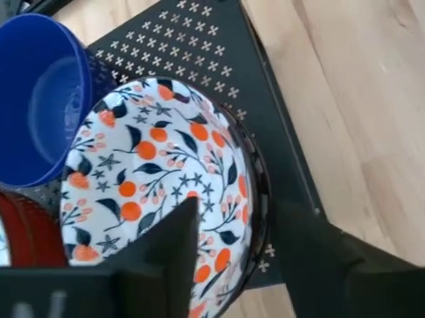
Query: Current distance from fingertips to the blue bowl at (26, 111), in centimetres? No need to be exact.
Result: about 22 cm
